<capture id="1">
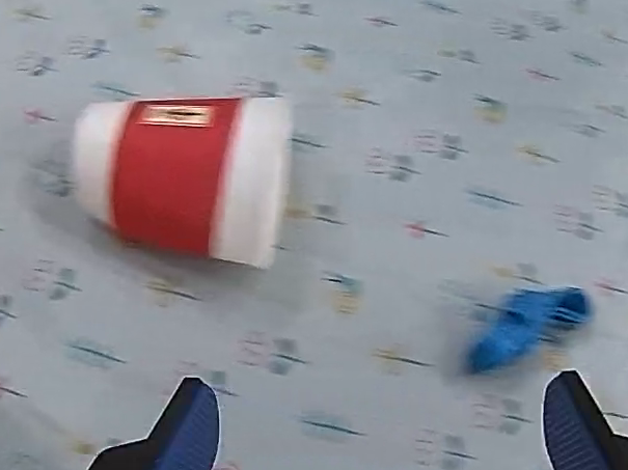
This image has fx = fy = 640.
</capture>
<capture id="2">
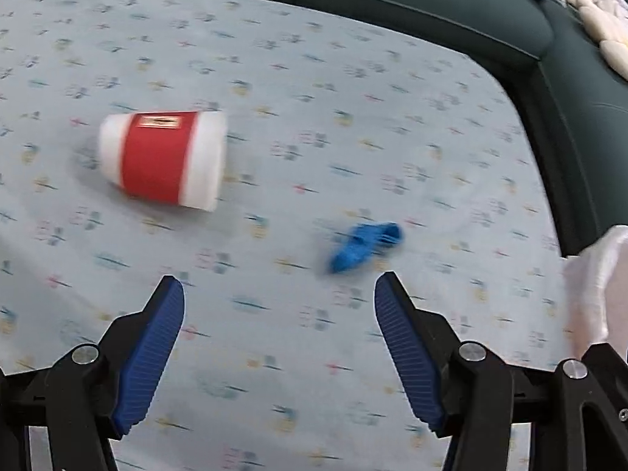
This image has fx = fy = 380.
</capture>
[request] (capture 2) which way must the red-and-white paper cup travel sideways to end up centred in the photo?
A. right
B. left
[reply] A.
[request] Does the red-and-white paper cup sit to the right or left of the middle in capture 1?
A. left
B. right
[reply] A.
